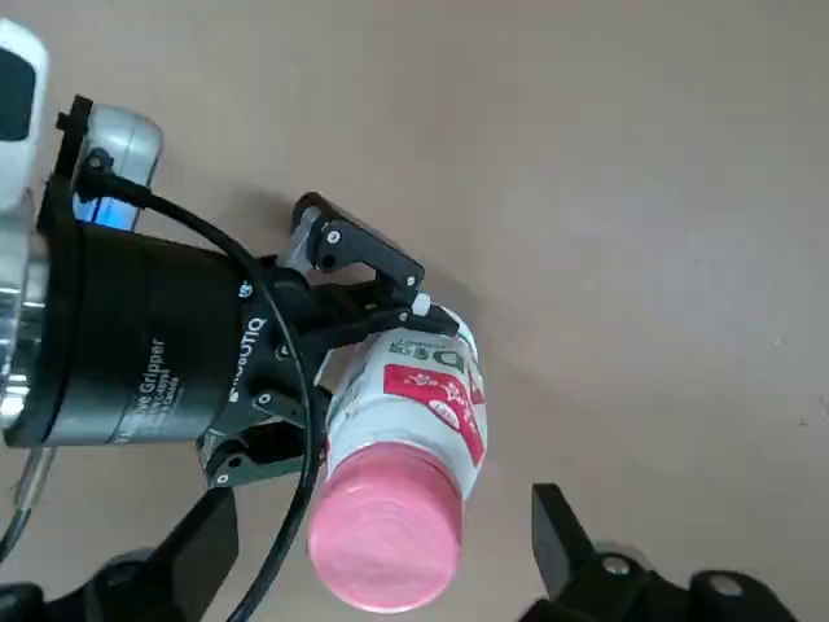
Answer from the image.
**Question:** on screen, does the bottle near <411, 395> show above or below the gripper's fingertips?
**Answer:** above

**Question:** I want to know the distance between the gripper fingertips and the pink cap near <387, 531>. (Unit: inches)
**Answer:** approx. 1.1 in

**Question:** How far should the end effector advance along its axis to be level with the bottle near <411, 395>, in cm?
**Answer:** approx. 1.4 cm

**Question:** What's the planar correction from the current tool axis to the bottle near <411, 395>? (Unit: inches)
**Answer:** right: 0.3 in and up: 1.0 in

